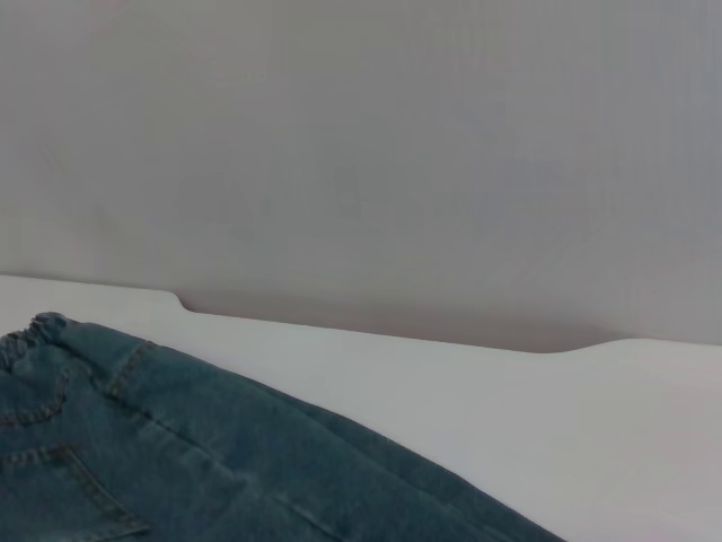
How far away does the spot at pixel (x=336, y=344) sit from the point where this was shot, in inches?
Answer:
Depth: 18.6 inches.
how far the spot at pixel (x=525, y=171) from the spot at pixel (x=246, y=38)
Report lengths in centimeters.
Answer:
Best guess: 17.9 centimeters.
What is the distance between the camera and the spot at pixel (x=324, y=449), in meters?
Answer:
That's 0.378 meters.
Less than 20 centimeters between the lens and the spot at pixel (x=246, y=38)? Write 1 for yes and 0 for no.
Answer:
0
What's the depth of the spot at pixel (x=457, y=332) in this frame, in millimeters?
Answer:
Around 463 millimeters.
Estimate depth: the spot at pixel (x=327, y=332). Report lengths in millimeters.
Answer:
About 489 millimeters.
